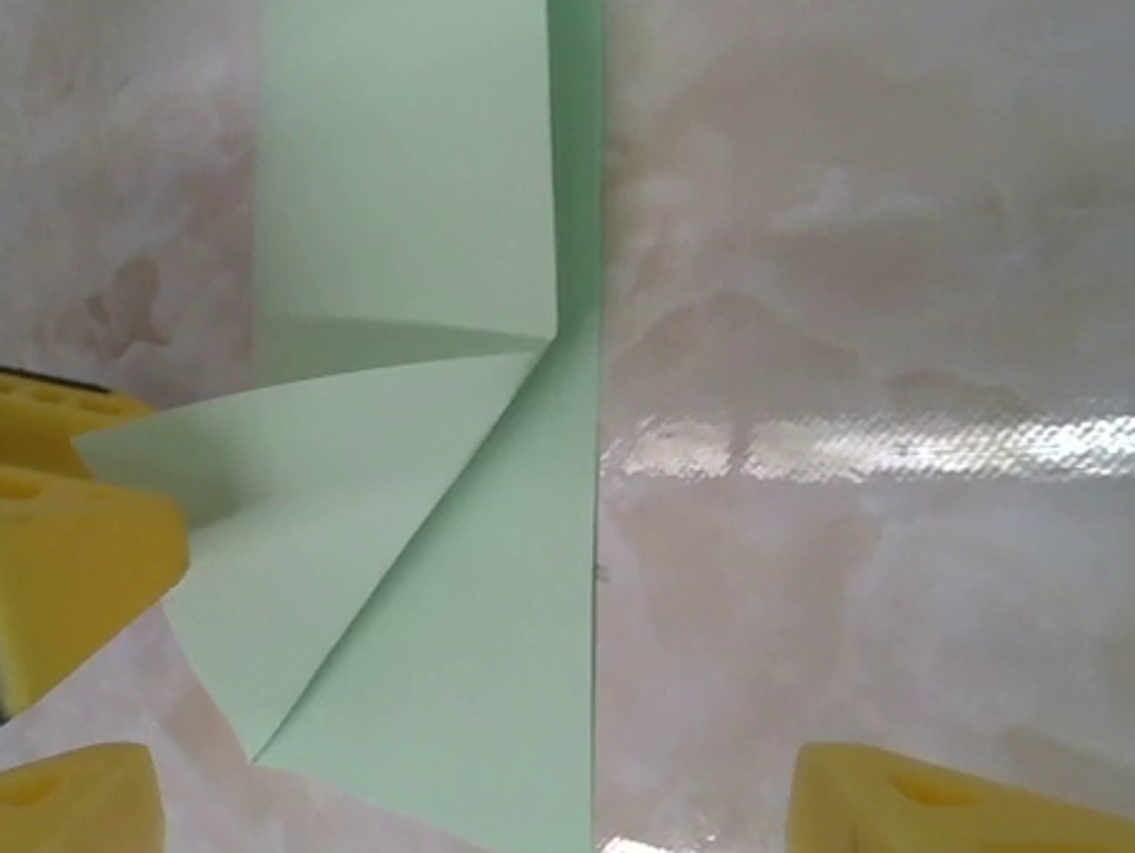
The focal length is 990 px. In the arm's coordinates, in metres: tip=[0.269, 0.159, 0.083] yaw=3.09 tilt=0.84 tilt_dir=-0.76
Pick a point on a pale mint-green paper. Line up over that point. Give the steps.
Pale mint-green paper: pixel (383, 596)
Spot straight below the gripper: (795, 667)
Gap right in the image ≈ -0.090 m
Gap up in the image ≈ 0.003 m
Image right, in the arm's axes = (cos(yaw), sin(yaw)) = (cos(3.09), sin(3.09)) = (-0.999, 0.052)
Image up, in the arm's axes = (-sin(yaw), cos(yaw)) = (-0.052, -0.999)
Move = gap right × image right + gap up × image up = -0.090 × (-0.999, 0.052) + 0.003 × (-0.052, -0.999) = (0.090, -0.008) m
Goal = tip + move = (0.269, 0.159) + (0.090, -0.008) = (0.359, 0.151) m
Distance to move = √(0.090² + (-0.008)²) = 0.090 m
Lined up before moving (within 0.02 m)? 0.090 ≥ 0.02, so no
